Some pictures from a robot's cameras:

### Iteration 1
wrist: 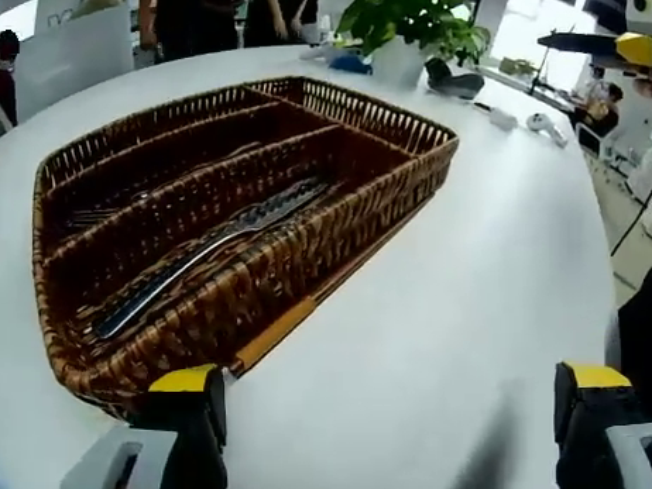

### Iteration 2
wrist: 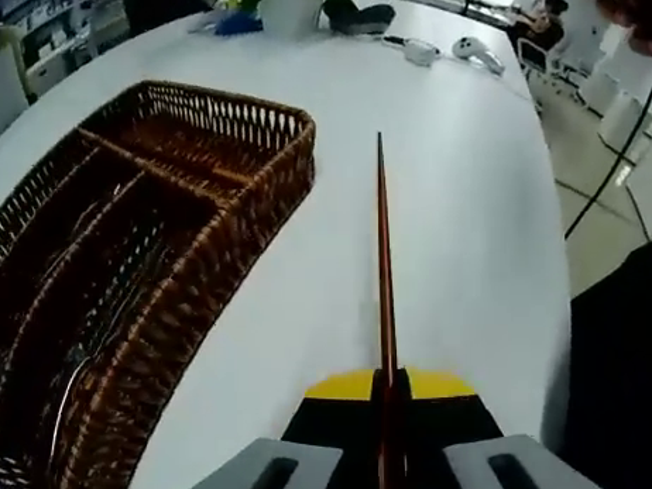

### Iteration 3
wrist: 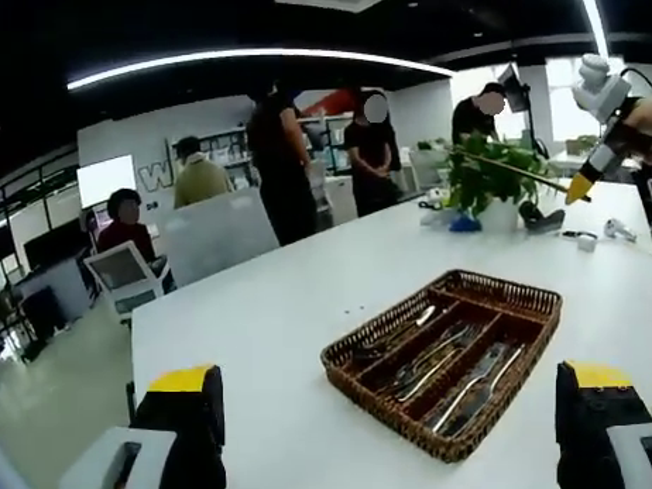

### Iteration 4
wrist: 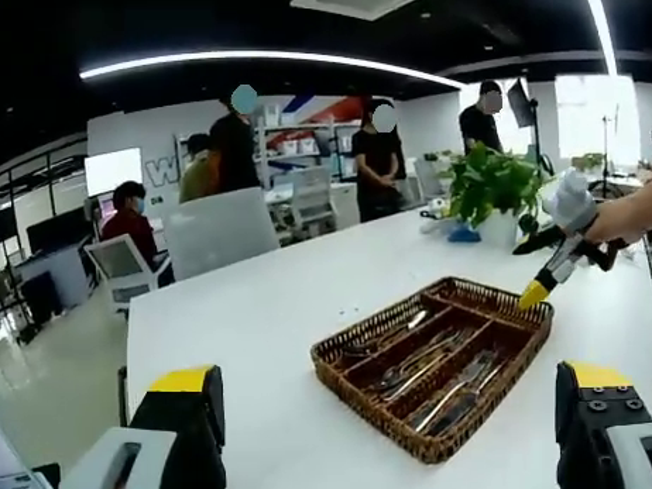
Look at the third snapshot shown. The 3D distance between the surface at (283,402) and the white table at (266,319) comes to 28 centimeters.
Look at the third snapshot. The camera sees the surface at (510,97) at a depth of 177 centimeters.
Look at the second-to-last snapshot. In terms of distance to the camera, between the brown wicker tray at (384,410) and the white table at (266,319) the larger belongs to the white table.
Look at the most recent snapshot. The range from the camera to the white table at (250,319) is 67 centimeters.
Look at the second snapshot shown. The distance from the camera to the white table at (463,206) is 23 centimeters.
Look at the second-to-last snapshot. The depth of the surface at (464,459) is 25 centimeters.
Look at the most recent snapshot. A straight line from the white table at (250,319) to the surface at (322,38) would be 391 centimeters long.
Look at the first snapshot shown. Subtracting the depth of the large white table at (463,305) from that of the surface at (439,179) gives 9 centimeters.
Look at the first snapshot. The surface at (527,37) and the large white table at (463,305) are 541 centimeters apart.
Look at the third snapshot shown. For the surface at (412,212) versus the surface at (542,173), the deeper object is the surface at (412,212).
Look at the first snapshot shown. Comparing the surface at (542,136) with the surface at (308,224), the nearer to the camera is the surface at (308,224).
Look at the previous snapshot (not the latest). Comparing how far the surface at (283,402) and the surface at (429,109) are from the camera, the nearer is the surface at (283,402).
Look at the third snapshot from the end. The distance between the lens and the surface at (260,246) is 18 centimeters.
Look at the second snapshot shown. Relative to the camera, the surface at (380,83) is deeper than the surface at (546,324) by 20 centimeters.
